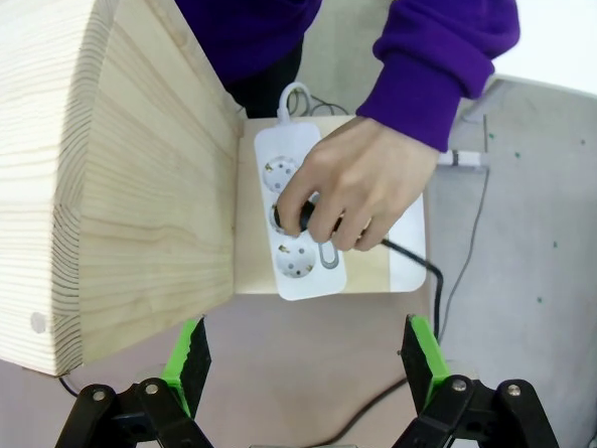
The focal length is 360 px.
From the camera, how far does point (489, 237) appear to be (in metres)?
1.28

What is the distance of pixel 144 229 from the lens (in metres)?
0.18

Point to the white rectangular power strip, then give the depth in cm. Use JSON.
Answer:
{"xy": [298, 269], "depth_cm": 34.3}

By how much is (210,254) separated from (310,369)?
0.22 meters

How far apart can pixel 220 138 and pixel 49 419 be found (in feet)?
1.74

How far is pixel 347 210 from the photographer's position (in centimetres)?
25.9

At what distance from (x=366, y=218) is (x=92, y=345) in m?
0.20

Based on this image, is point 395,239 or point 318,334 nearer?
point 395,239

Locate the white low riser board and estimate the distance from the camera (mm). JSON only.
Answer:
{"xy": [409, 264], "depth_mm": 373}

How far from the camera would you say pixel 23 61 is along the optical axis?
0.11 meters

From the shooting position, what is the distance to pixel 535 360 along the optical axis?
122.0cm

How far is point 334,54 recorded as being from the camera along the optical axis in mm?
1354

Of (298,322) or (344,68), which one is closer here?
(298,322)

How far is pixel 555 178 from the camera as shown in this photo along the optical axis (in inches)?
50.51

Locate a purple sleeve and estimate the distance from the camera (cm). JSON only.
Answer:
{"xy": [437, 47], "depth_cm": 22.0}

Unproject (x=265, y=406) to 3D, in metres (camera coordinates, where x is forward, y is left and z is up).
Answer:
(0.422, 0.042, -0.231)

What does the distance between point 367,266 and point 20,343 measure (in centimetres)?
32.6

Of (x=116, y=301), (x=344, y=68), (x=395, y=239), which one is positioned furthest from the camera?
(x=344, y=68)

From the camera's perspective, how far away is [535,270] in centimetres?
125.6

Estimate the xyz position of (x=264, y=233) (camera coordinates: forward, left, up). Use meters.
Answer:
(0.389, 0.037, -0.010)
